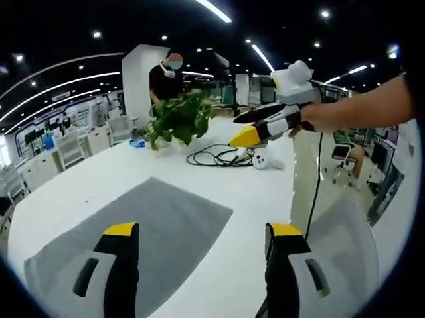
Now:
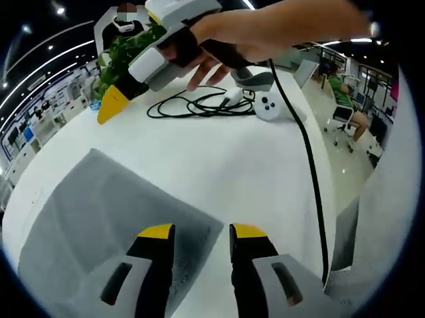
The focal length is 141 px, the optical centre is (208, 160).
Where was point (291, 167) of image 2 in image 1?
[267, 192]
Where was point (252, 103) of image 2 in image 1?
[251, 157]
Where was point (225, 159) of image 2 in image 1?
[235, 188]
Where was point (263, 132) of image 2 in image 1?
[255, 175]
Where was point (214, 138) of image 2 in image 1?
[229, 179]
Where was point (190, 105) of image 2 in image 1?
[215, 158]
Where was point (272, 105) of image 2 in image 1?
[262, 159]
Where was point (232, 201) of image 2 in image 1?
[237, 203]
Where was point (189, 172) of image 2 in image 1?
[218, 193]
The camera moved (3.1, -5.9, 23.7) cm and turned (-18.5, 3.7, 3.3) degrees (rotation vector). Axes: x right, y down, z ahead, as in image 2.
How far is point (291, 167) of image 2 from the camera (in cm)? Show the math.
Same point in image 1: (267, 192)
Lens distortion: too large to triangulate
Estimated depth ≈ 19.1 cm
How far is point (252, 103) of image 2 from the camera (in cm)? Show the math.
Same point in image 1: (251, 157)
Lens distortion: too large to triangulate
Estimated depth ≈ 34.9 cm
